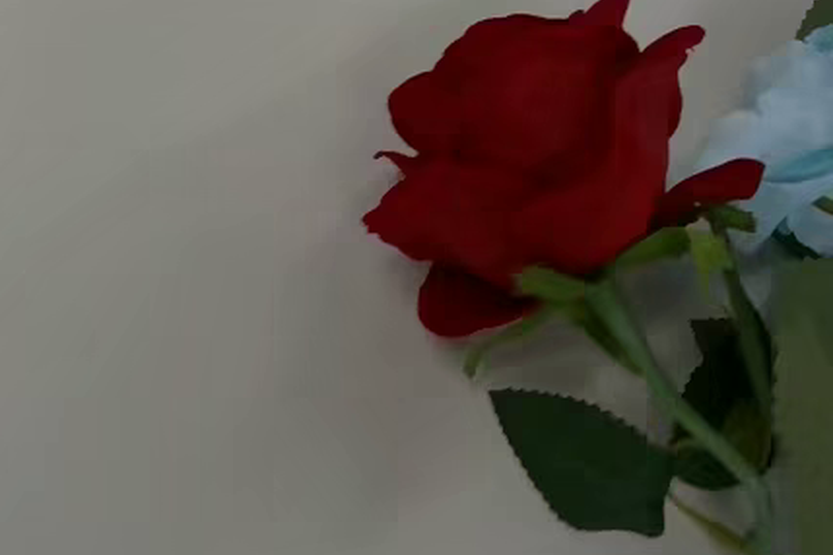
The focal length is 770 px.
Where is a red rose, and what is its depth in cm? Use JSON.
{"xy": [511, 146], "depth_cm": 15.9}
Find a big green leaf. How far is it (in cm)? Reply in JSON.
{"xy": [591, 470], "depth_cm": 19.9}
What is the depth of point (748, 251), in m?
0.218
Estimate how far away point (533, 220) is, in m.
0.159
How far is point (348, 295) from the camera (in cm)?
20.8
